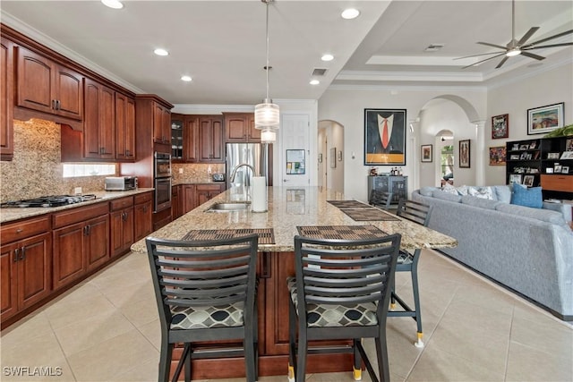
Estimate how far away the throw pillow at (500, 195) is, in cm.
477.0
